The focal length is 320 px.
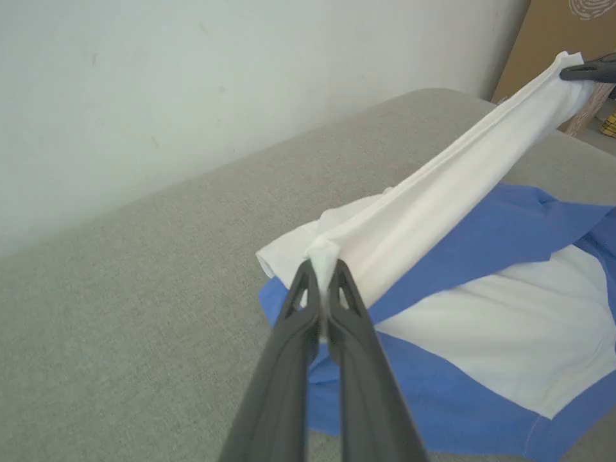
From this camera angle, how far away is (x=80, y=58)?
0.34m

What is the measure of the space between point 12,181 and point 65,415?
30.9cm

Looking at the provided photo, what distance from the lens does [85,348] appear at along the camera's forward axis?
0.806 ft

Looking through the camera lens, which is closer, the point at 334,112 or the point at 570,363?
the point at 570,363

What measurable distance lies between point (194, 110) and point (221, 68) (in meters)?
0.07

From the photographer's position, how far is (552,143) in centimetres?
43.7

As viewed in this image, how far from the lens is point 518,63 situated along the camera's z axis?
2.754ft

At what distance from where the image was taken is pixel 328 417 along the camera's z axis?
20.3cm

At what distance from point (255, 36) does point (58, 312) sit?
1.312 ft

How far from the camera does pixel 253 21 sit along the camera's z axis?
42.3 cm

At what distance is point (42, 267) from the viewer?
31.6 centimetres

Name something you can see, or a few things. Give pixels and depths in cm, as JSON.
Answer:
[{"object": "shirt", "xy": [503, 321], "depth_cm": 23.9}]

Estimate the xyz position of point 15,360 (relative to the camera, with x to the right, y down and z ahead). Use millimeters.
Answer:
(-217, 96, 243)

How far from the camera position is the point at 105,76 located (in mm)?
369

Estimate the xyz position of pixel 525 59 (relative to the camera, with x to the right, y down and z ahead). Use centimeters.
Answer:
(62.0, -48.9, 82.0)

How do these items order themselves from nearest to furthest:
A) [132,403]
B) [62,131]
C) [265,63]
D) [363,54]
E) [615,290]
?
1. [132,403]
2. [615,290]
3. [62,131]
4. [265,63]
5. [363,54]

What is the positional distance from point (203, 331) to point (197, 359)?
0.02 meters

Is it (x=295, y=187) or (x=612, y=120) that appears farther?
(x=612, y=120)
